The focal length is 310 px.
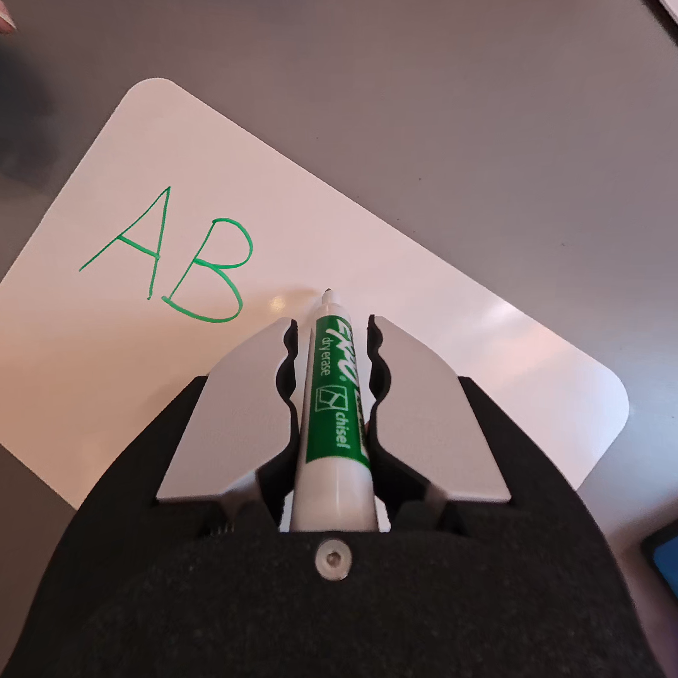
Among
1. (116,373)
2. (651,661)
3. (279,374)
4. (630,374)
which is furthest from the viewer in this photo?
(116,373)

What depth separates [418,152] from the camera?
168 mm

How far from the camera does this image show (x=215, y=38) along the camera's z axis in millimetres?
181

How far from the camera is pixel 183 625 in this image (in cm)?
4.2

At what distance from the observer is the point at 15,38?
19.3cm

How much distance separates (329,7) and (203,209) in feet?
0.435

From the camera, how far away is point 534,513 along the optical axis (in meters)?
0.060

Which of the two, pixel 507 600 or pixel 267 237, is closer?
pixel 507 600

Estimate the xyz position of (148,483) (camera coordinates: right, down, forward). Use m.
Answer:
(-0.040, 0.030, 0.064)

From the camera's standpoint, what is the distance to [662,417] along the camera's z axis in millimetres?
151

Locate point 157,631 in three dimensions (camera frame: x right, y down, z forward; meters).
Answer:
(-0.025, 0.040, 0.041)

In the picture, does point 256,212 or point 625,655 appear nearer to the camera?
point 625,655

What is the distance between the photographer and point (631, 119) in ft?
0.522

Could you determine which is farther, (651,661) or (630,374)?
(630,374)

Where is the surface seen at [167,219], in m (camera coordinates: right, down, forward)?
(-0.099, -0.068, 0.178)

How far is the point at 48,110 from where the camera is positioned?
0.189m

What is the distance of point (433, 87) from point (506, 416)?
17.8 centimetres

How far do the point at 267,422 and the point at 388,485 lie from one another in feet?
0.107

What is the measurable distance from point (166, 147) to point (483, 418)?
0.215 metres

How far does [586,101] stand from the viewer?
16.2 cm

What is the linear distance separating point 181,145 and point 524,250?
19.9 cm

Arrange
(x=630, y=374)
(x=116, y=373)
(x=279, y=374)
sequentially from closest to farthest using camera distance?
(x=279, y=374), (x=630, y=374), (x=116, y=373)
